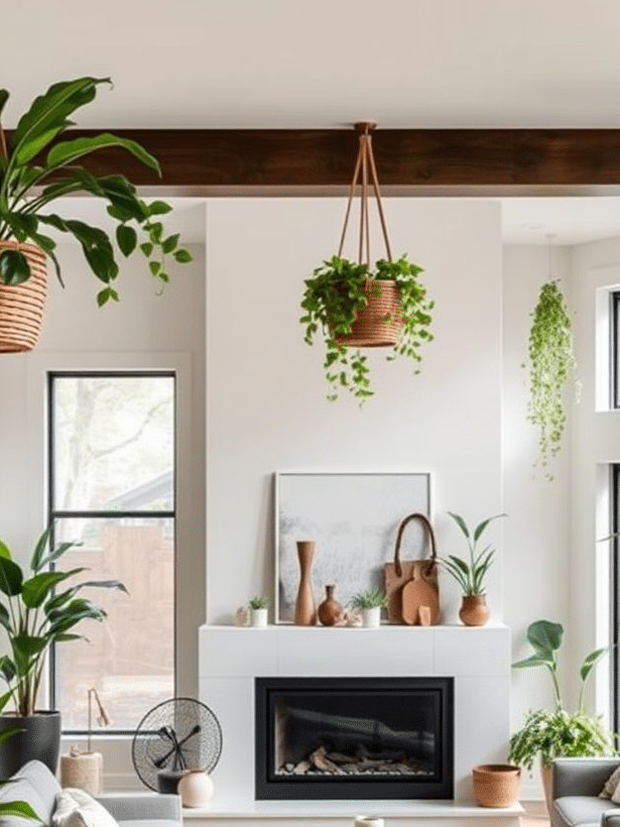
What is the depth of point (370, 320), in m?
5.074
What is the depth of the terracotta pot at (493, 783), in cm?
703.5
